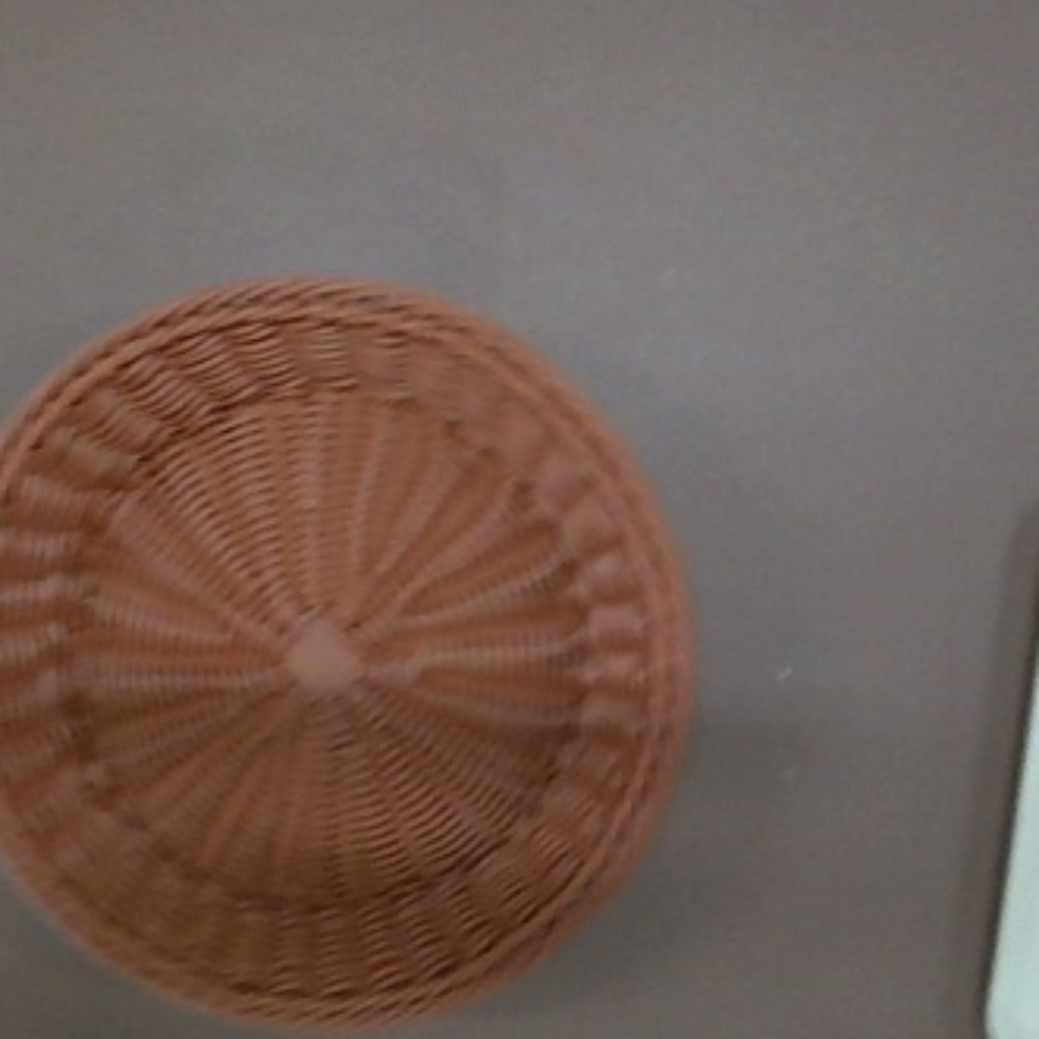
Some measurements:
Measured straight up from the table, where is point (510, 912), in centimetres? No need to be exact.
4 cm

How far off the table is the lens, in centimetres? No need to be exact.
52 cm

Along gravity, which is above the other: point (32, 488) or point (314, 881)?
Point (32, 488)

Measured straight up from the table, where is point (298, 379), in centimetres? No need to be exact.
2 cm

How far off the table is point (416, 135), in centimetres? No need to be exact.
0 cm

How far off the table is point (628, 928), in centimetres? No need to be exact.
0 cm

